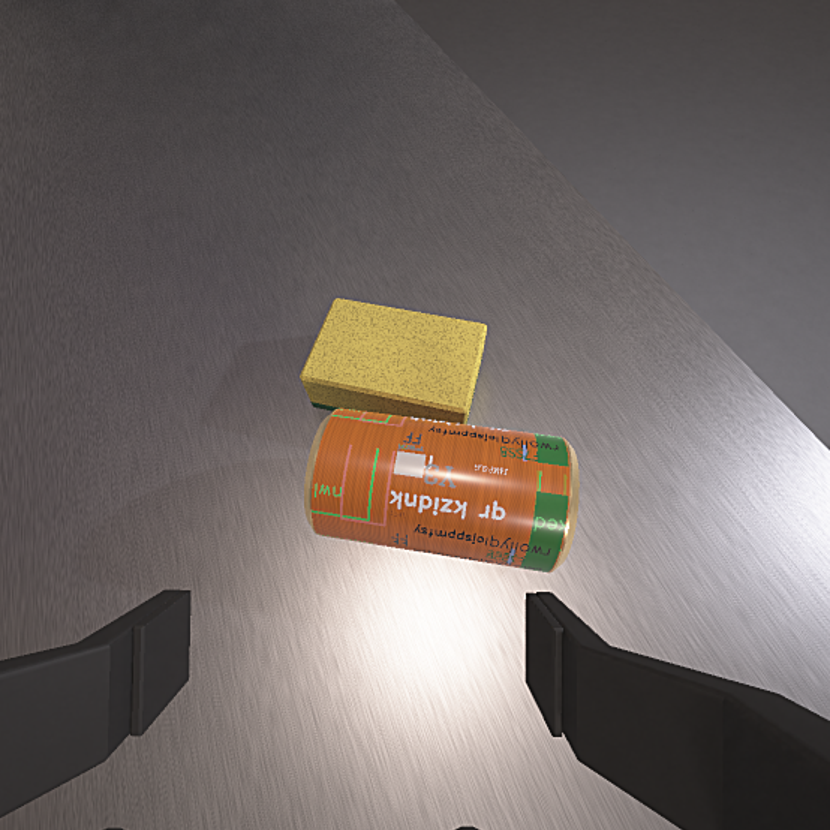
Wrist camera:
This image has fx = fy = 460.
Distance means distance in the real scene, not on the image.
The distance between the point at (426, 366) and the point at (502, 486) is 3.8 in.
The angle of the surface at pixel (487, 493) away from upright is 70°.
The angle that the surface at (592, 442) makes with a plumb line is 90°.
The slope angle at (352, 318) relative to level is 0°.
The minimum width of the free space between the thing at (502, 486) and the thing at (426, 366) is 0.4 in.
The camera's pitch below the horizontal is 61°.
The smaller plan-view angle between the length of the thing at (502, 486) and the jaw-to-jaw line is 9°.
